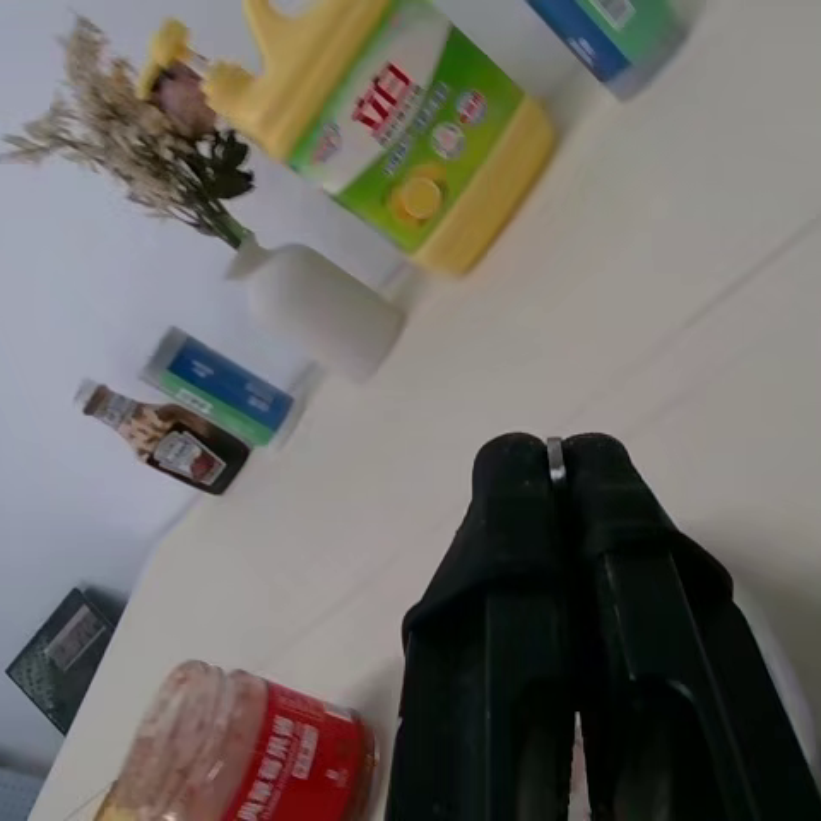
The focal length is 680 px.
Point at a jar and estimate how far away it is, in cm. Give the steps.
Location: (231, 744)
Edge pixels: (134, 741), (373, 741)
Size in the image = 373 - 134 = 239 px
Real size ≈ 9.2 cm
Distance = focal length · real size / size in the image = 680 · 9.2 / 239 = 26.2 cm
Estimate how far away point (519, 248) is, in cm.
46.0
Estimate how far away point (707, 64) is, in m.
0.39
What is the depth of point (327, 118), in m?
0.44
